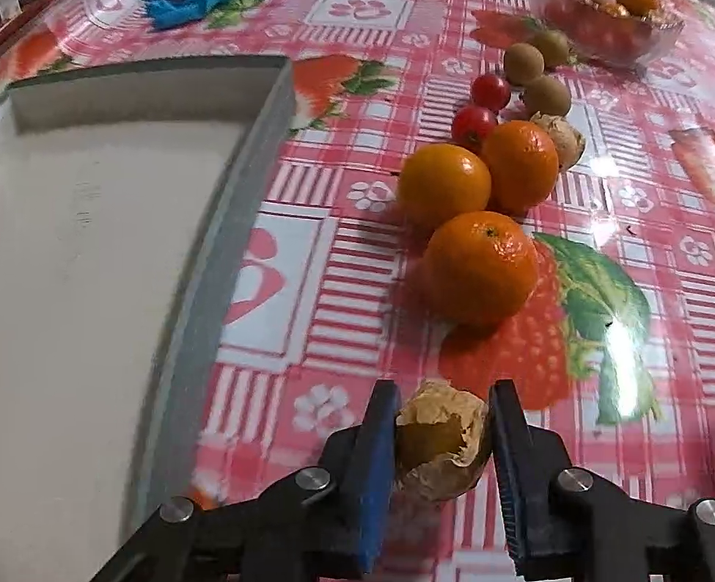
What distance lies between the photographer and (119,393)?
0.470ft

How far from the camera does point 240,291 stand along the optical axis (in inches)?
6.59

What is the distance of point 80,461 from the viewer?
12.9 centimetres

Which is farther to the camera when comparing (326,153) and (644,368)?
(326,153)

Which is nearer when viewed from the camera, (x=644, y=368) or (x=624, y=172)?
(x=644, y=368)

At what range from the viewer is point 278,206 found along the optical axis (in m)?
0.190

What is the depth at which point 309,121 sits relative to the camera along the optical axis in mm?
222

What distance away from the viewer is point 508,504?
7.8cm

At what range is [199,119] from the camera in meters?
0.219

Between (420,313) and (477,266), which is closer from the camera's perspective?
(477,266)

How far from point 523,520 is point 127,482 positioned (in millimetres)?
123

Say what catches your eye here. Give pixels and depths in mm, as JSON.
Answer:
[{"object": "white tray", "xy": [236, 215], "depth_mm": 153}, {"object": "papery husked fruit", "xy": [441, 448], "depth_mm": 100}]

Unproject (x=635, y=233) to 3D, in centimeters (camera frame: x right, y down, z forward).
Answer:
(12.6, -2.7, 17.8)

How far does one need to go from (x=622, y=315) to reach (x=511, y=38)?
9.02 inches

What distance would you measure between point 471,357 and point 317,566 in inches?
3.88

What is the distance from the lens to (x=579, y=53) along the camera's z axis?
0.861ft

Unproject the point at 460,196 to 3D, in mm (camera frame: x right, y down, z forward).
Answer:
(37, -34, 159)

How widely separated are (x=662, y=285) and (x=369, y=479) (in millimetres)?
157
